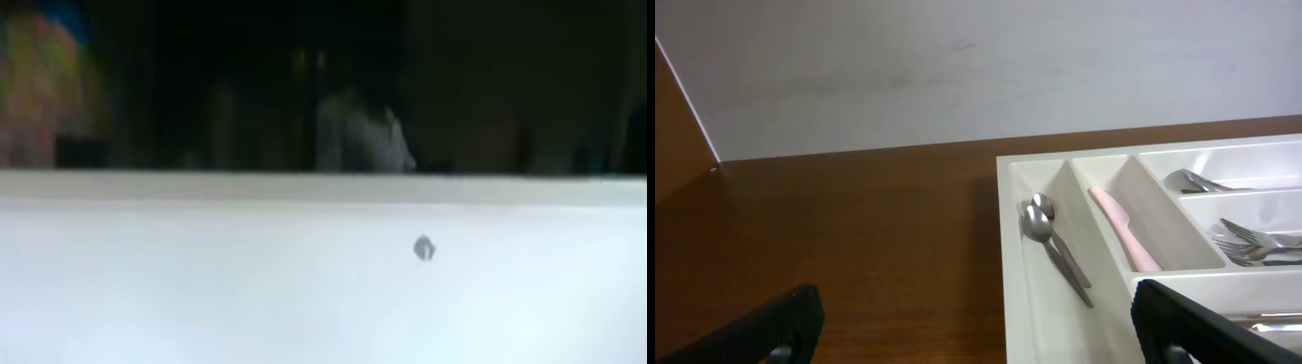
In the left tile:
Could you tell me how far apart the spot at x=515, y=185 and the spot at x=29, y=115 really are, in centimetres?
Around 43.6 cm, point to point.
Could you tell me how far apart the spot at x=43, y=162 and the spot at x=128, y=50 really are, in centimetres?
Around 12.4 cm, point to point.
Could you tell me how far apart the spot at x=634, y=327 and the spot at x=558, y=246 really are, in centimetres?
Around 9.4 cm, point to point.
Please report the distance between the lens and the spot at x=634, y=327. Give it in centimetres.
The spot at x=634, y=327 sits about 62.4 cm away.
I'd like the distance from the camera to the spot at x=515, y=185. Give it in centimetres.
About 64.2 cm from the camera.
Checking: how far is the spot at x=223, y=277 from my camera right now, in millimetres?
681 mm from the camera.
